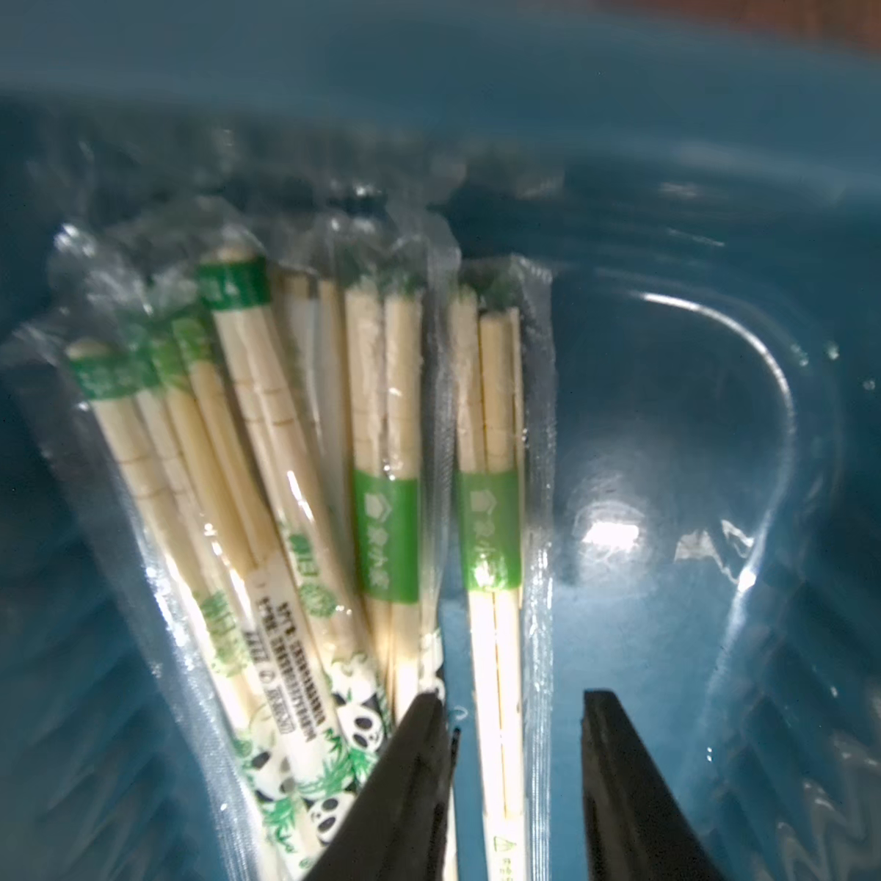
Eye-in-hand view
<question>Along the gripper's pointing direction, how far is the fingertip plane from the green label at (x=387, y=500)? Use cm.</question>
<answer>About 1.3 cm</answer>
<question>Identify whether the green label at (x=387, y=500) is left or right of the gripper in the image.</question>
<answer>Left</answer>
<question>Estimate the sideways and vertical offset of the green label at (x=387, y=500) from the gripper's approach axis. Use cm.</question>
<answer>Left 2.3 cm and up 3.8 cm</answer>
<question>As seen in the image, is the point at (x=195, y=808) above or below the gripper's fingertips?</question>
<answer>Below</answer>
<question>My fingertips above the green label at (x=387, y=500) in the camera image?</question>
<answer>No</answer>
